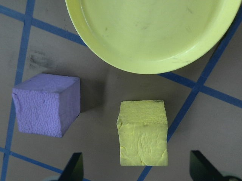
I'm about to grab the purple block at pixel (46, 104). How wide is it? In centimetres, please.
8.6cm
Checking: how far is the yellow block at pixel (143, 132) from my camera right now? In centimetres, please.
19.7cm
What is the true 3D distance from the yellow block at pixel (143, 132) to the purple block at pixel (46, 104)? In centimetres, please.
11.2cm
